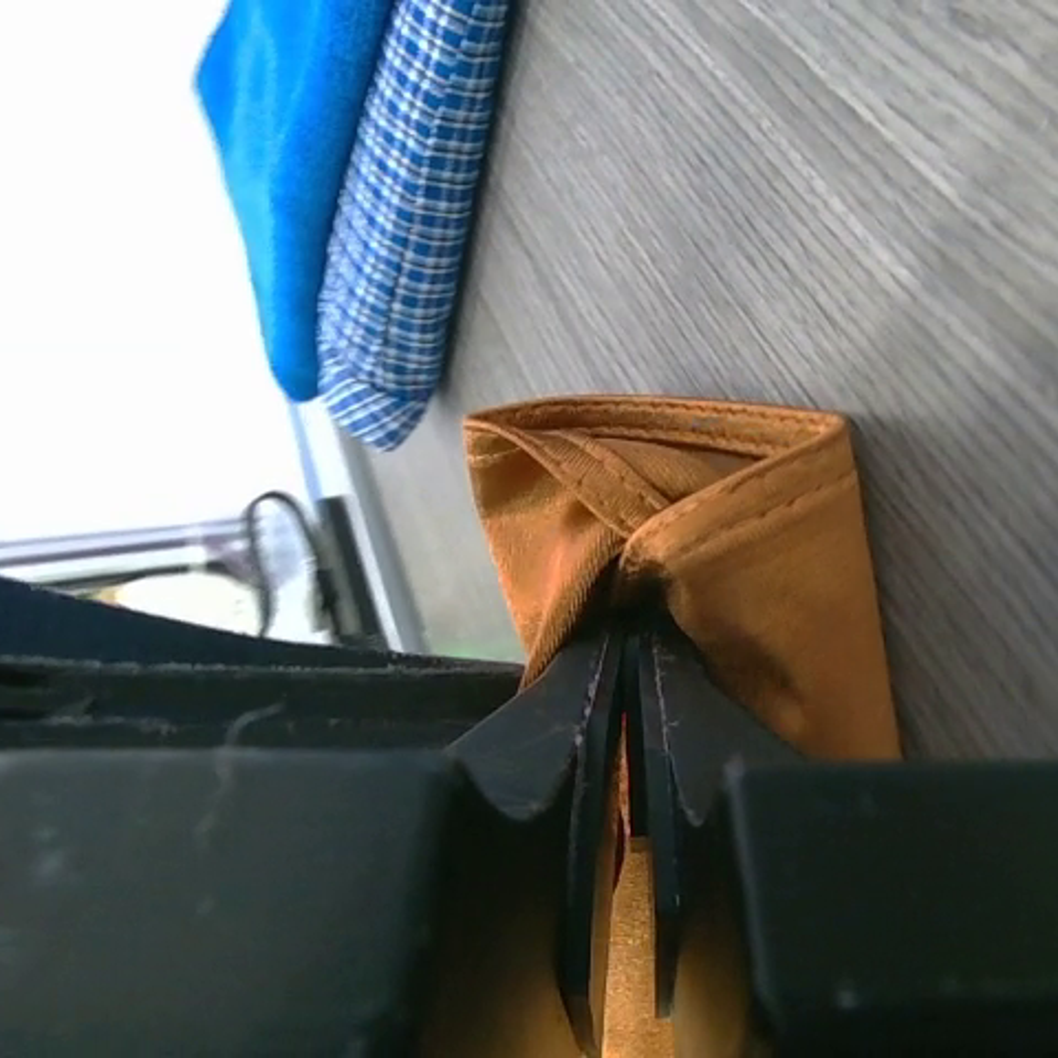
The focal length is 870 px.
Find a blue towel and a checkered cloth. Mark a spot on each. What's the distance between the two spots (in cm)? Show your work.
Blue towel: at (289, 65), depth: about 21.5 cm
Checkered cloth: at (415, 164), depth: about 19.7 cm
Difference in the image plane: about 4.9 cm
Depth difference = 21.5 - 19.7 = 1.8 cm
Distance = sqrt(difference in the image plane^2 + depth difference^2) = sqrt(4.9^2 + 1.8^2) = 5.2 cm
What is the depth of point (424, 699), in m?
0.116
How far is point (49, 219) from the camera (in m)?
0.461
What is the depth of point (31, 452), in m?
0.561
